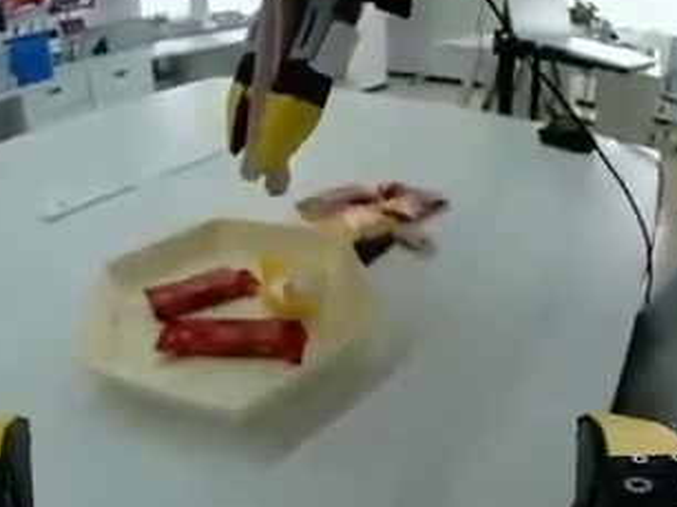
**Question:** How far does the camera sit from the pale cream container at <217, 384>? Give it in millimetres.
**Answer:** approximately 270 mm

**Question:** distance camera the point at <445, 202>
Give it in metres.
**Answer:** approximately 0.503 m

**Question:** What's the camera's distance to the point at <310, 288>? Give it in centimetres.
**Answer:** approximately 33.1 cm

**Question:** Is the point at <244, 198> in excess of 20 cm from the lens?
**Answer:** yep

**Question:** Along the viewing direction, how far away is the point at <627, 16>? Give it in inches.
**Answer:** approximately 132.1 in

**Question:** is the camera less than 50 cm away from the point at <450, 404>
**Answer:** yep

